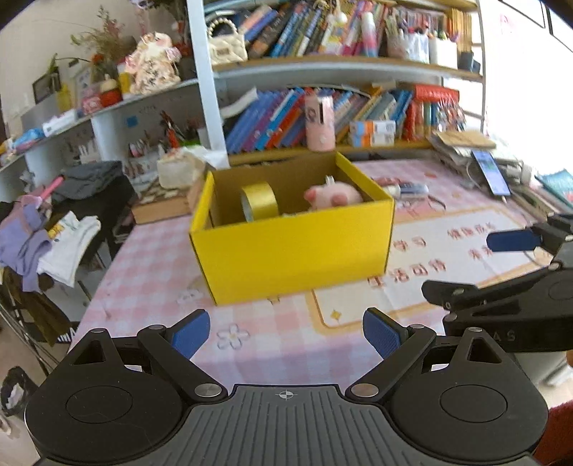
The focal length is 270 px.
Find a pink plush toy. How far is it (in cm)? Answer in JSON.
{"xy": [335, 193], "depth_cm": 35.7}
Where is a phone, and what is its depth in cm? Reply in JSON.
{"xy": [498, 186], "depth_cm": 52.3}
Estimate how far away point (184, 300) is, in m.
0.36
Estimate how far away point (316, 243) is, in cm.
30.9
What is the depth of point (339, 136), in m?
0.80
